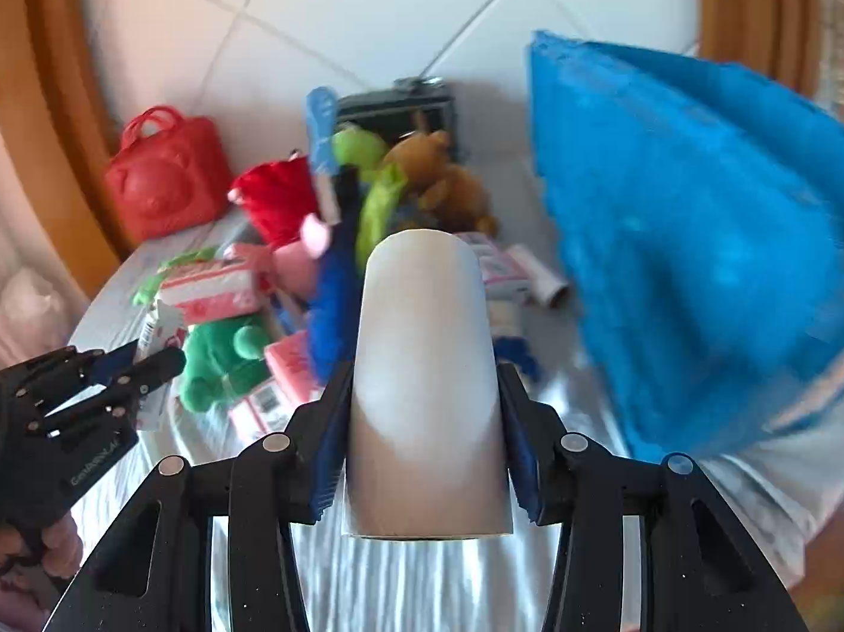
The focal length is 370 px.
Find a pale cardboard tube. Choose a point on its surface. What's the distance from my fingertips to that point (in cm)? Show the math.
Where the fingertips would meet: pixel (428, 377), depth ≈ 12.9 cm
Pale cardboard tube: pixel (423, 375), depth ≈ 9.5 cm
Forward = object depth - fingertip depth = 9.5 - 12.9 = -3.4 cm
Right of the fingertips ≈ -0.2 cm
Down from the fingertips ≈ -1.0 cm
Straight-line distance = √(forward² + right² + down²) = √((-3.4)² + (-0.2)² + (-1.0)²) = 3.5 cm
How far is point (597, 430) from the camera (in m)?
0.30
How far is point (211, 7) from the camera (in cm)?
51.0
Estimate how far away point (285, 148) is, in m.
0.75
